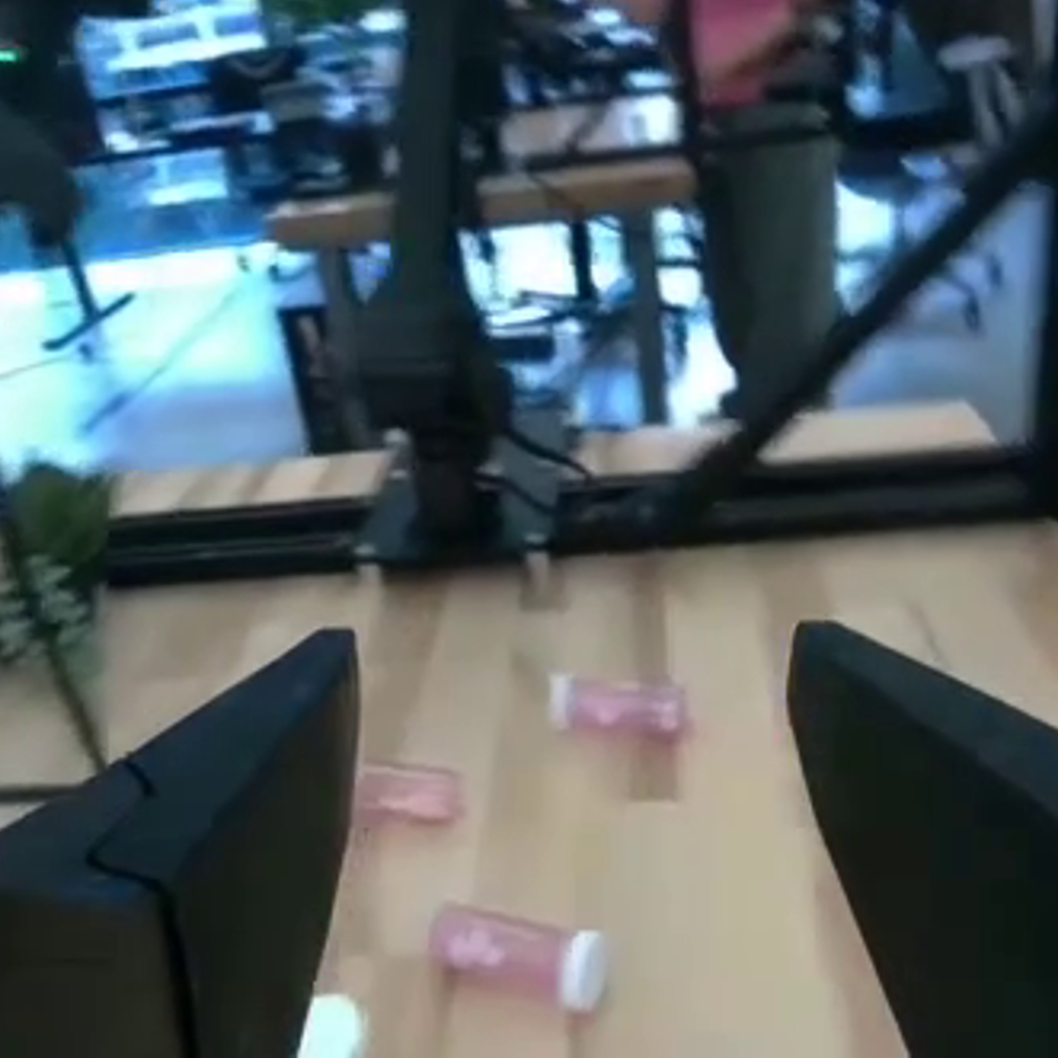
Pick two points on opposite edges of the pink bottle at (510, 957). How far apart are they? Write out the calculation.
Real span ~ 6.5 cm
Opposite edges: (432, 943), (605, 975)
Span in the image = sqrt((605 - 432)**2 + (975 - 943)**2) = 176 px
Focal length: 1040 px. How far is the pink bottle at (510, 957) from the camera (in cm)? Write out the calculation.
Distance = focal length * real span / span in the image = 1040 * 6.5 / 176 = 38.4 cm
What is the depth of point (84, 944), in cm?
5.0
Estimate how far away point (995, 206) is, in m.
0.537
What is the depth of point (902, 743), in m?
0.083
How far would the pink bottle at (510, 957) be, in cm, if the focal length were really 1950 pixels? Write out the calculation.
Distance = focal length * real span / span in the image = 1950 * 6.5 / 176 = 72.0 cm
